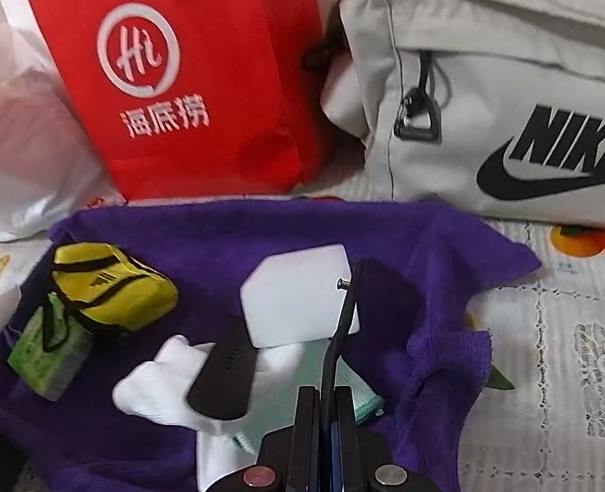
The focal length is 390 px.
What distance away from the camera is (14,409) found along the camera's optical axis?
0.724 feet

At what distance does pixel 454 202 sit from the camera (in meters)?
0.271

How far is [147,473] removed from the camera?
0.163 m

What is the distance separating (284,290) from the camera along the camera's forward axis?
188mm

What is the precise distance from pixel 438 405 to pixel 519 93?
0.635ft

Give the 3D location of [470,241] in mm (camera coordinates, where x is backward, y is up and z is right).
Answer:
(-212, 4, 96)

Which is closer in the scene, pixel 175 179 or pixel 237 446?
pixel 237 446

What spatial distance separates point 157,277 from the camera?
25.7 centimetres

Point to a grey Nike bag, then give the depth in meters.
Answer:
[538,105], 0.207 meters

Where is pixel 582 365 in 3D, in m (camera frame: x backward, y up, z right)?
(-0.177, -0.064, 0.162)

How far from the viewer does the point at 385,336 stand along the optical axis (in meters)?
0.204

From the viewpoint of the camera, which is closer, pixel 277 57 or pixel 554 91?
pixel 554 91

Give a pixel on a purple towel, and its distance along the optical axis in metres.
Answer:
(251,233), 0.287 metres

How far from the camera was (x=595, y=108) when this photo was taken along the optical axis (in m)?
0.192

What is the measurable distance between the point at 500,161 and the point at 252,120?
18.5cm

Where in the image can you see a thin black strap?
(345, 310)

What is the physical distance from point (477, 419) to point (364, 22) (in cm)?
25.9

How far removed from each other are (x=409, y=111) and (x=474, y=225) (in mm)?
94

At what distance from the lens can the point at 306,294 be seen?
0.603ft

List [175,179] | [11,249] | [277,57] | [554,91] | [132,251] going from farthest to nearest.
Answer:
[11,249] > [175,179] > [132,251] > [277,57] > [554,91]
